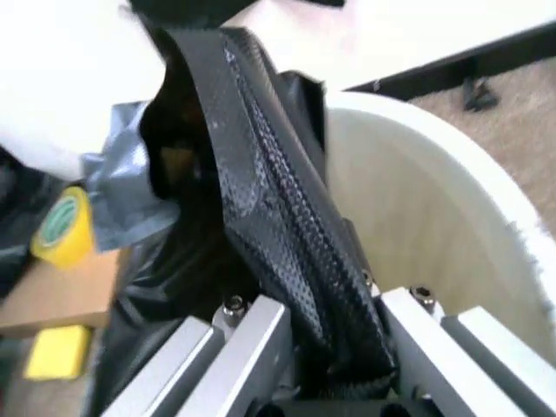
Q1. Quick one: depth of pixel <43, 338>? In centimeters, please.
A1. 53.2 cm

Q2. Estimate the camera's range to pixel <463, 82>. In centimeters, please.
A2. 49.3 cm

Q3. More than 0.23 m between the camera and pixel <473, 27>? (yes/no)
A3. yes

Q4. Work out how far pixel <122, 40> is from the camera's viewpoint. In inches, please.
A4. 17.7 in

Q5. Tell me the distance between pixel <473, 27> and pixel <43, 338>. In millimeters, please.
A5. 852 mm

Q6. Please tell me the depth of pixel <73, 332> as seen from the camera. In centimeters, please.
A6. 51.6 cm

